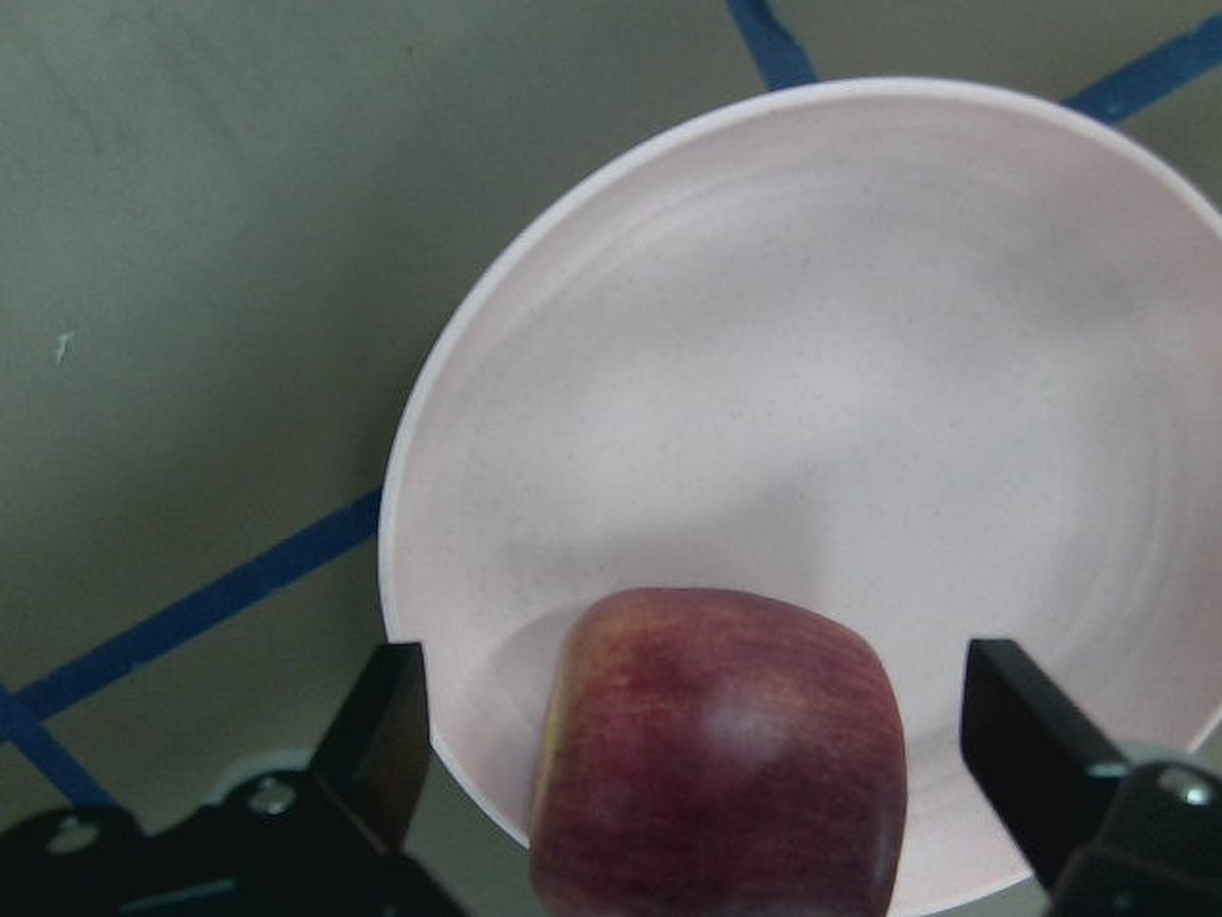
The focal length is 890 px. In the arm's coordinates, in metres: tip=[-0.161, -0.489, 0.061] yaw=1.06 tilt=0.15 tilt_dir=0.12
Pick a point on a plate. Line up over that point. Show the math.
Plate: pixel (863, 352)
Going straight down, the gripper lands at: (690, 671)
Gap right in the image ≈ 0.045 m
Gap up in the image ≈ 0.046 m
Image right, in the arm's axes = (cos(yaw), sin(yaw)) = (cos(1.06), sin(1.06)) = (0.489, 0.872)
Image up, in the arm's axes = (-sin(yaw), cos(yaw)) = (-0.872, 0.489)
Move = gap right × image right + gap up × image up = 0.045 × (0.489, 0.872) + 0.046 × (-0.872, 0.489) = (-0.018, 0.062) m
New position = tip + move = (-0.161, -0.489) + (-0.018, 0.062) = (-0.179, -0.427) m
Length of the move = √((-0.018)² + 0.062²) = 0.065 m
Lined up before moving (within 0.02 m)? 0.065 ≥ 0.02, so no
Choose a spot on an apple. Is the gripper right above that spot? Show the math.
Apple: pixel (722, 774)
Going straight down, the gripper lands at: (690, 671)
Gap right in the image ≈ 0.004 m
Gap up in the image ≈ -0.011 m
Image right, in the arm's axes = (cos(yaw), sin(yaw)) = (cos(1.06), sin(1.06)) = (0.489, 0.872)
Image up, in the arm's axes = (-sin(yaw), cos(yaw)) = (-0.872, 0.489)
Move = gap right × image right + gap up × image up = 0.004 × (0.489, 0.872) + (-0.011) × (-0.872, 0.489) = (0.012, -0.002) m
New position = tip + move = (-0.161, -0.489) + (0.012, -0.002) = (-0.149, -0.491) m
Length of the move = √(0.012² + (-0.002)²) = 0.012 m
Lined up (within 0.02 m)? 0.012 < 0.02, so yes
